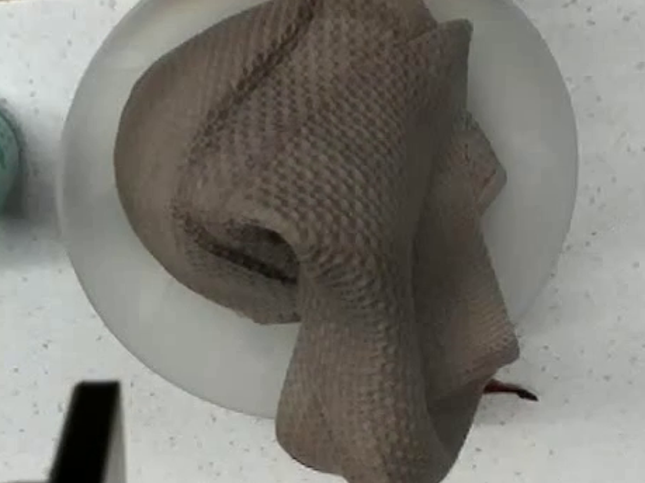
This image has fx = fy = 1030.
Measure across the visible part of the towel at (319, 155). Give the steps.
Real size ≈ 17.4 cm
Edges: (227, 20), (480, 389)
Apparent size = √((480 − 227)² + (389 − 20)²) = 447 px
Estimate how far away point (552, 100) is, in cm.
37.8
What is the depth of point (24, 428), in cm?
54.4
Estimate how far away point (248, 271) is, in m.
0.399
